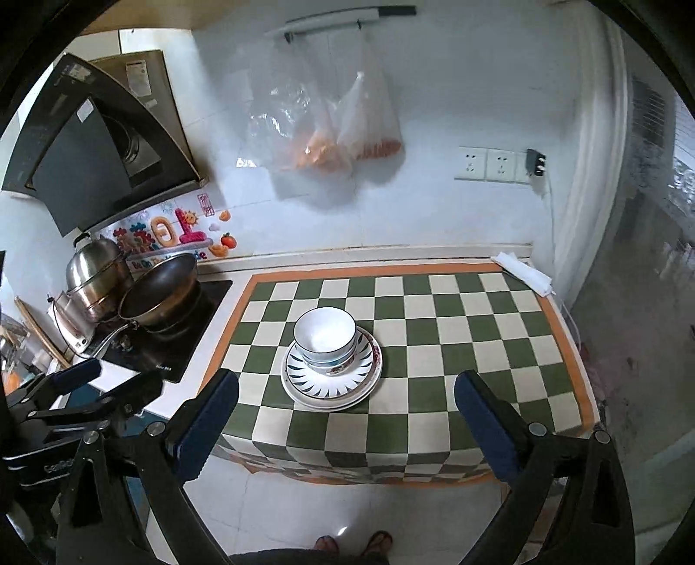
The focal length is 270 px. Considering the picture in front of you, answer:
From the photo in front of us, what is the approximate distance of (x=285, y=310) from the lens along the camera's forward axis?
709 millimetres

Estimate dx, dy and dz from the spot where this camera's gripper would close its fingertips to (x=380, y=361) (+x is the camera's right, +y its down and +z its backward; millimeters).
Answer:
(65, 91, -376)

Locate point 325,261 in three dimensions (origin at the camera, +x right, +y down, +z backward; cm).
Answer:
(-6.3, -10.4, -82.9)

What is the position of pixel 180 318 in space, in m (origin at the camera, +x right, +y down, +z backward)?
(-0.472, 0.066, -0.662)

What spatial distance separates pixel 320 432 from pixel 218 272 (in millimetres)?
704

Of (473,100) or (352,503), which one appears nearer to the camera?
(473,100)

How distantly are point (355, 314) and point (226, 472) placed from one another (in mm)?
1110

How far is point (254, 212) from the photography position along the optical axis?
0.75 meters

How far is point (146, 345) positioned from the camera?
68.1cm

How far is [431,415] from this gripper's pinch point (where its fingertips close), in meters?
0.40

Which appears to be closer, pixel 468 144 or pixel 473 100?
pixel 473 100

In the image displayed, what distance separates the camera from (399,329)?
1.988 feet

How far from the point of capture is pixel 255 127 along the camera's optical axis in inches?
17.99

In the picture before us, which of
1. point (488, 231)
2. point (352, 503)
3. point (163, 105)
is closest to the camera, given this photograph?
point (163, 105)

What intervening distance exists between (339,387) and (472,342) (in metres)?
0.30

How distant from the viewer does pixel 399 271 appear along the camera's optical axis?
754 millimetres

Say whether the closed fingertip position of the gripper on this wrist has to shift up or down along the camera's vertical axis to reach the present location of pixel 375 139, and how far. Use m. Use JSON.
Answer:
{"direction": "up", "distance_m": 0.377}

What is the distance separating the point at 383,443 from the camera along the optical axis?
0.42 m

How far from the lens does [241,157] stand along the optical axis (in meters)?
0.52

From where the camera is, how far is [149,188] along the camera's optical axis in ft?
1.96

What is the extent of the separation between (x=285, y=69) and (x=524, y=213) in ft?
2.36

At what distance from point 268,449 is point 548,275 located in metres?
0.89

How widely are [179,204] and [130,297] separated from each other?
0.35m

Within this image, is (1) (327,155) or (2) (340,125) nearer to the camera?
(2) (340,125)

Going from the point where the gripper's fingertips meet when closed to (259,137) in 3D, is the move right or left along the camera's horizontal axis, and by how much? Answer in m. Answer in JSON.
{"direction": "left", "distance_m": 0.181}

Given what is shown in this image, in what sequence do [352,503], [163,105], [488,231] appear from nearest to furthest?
[163,105], [488,231], [352,503]

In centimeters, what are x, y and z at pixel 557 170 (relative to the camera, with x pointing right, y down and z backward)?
(59.2, -34.9, -51.3)
